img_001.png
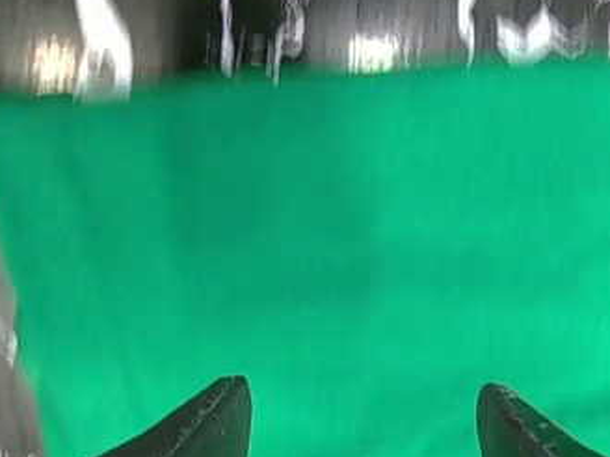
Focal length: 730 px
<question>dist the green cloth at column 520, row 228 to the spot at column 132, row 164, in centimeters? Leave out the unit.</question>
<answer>10.7</answer>
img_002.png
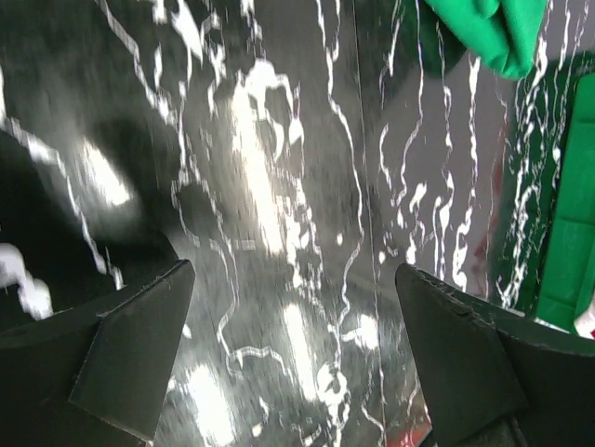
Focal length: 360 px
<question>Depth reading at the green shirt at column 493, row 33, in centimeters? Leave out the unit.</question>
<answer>22.5</answer>
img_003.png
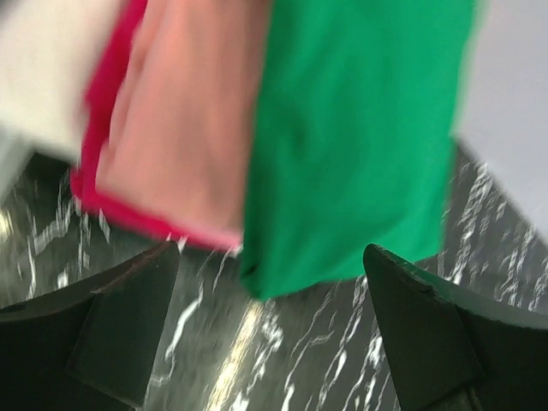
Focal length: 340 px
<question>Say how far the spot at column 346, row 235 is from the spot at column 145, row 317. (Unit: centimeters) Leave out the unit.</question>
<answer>12.3</answer>
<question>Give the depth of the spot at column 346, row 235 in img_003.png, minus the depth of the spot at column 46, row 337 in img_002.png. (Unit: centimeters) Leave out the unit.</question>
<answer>12.7</answer>
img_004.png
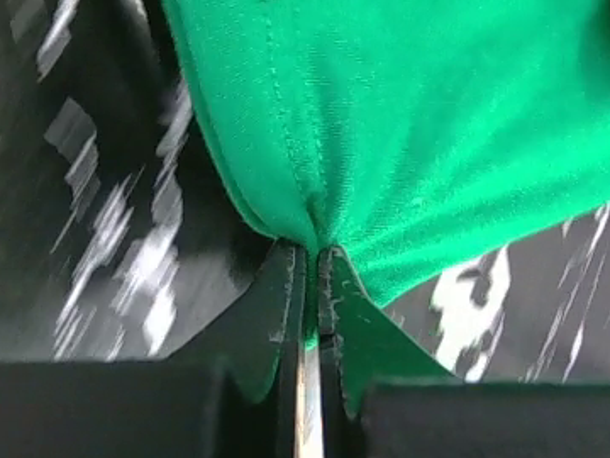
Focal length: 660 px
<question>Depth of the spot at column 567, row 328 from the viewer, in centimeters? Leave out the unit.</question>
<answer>21.8</answer>
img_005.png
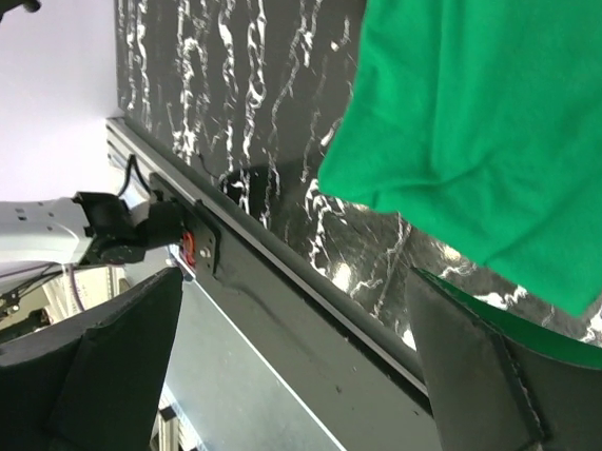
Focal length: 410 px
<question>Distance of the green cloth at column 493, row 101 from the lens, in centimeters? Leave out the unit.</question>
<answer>22.2</answer>
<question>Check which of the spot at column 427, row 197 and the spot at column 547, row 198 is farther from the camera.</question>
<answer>spot at column 427, row 197</answer>
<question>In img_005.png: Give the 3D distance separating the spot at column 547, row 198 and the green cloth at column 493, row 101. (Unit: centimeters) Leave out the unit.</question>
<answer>5.9</answer>
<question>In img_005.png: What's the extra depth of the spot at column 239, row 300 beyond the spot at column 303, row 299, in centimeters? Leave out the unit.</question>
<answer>9.6</answer>
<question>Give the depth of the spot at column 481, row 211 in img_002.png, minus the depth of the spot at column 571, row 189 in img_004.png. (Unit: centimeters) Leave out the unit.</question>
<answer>15.5</answer>
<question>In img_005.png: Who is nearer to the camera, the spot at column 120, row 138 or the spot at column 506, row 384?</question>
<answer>spot at column 506, row 384</answer>
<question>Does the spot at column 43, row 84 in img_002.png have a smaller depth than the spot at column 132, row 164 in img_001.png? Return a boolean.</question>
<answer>true</answer>
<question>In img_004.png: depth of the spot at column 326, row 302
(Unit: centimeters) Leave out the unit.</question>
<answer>11.1</answer>
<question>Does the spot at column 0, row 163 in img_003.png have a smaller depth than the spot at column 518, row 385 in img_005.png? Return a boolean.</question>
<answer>false</answer>
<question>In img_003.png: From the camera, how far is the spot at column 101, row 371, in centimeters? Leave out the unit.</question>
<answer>8.2</answer>
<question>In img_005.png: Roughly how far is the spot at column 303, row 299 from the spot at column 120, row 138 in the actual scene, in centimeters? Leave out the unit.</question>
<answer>49.4</answer>
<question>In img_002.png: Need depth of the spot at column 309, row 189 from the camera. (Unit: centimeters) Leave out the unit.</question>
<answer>19.5</answer>
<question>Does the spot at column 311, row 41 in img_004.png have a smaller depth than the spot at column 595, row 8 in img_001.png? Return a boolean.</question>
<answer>true</answer>
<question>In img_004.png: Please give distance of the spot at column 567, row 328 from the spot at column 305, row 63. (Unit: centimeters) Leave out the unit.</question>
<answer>13.8</answer>
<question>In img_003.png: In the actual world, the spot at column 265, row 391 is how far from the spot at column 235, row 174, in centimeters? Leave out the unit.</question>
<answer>23.7</answer>
